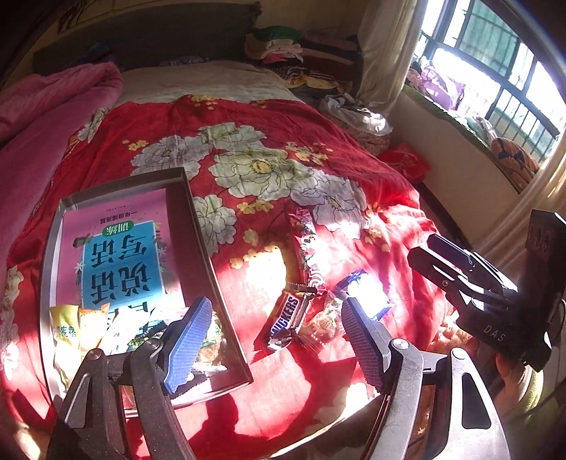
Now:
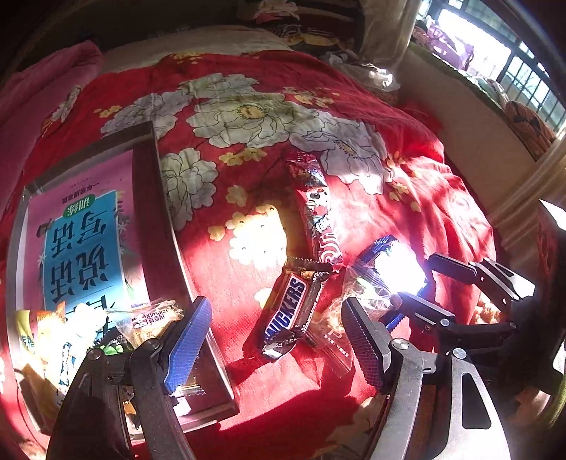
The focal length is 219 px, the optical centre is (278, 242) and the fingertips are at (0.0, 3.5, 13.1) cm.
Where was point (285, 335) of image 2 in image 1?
[284, 334]
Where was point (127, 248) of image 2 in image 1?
[166, 267]
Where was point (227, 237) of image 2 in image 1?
[244, 267]
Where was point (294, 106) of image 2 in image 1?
[295, 164]
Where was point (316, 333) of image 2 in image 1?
[305, 334]
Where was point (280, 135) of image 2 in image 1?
[283, 191]
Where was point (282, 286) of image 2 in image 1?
[282, 302]
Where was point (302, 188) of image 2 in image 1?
[298, 235]
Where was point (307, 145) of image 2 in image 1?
[303, 200]
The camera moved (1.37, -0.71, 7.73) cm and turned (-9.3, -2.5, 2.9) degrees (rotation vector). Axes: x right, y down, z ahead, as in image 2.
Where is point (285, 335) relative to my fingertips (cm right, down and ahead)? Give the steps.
Match in image 1: (284, 334)
Lens distortion: small
With the camera's turn undone = (284, 334) rotated by (9.3, 2.5, -2.9) degrees = (297, 294)
Disparity in y = 294 - 335 = -41 px
Pixels from centre = 294 - 242 = 52 px
Depth = (focal length * move down - pixels from centre * move ahead) / disparity = (219 * (-0.71) - 52 * 7.73) / (-41) = (-155.49 - 401.96) / (-41) = -557.45 / (-41) = 13.6 cm
Right of the camera ≈ 0.4 cm
Down from the camera ≈ 6.2 cm
Offset = (right, down, depth) - fingertips = (0.4, 6.2, 13.6) - (0.0, 3.5, 13.1) = (0.4, 2.7, 0.5) cm
Would closing now pinch that exact spot? no
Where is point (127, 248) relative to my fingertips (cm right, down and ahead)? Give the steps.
Match in image 1: (166, 267)
Lens distortion: too large to triangulate
Depth by eye ≈ 15.7 cm
Right of the camera ≈ -13.1 cm
Down from the camera ≈ 0.5 cm
Offset = (right, down, depth) - fingertips = (-13.1, 0.5, 15.7) - (0.0, 3.5, 13.1) = (-13.1, -3.0, 2.6) cm
Would closing now pinch that exact spot? no
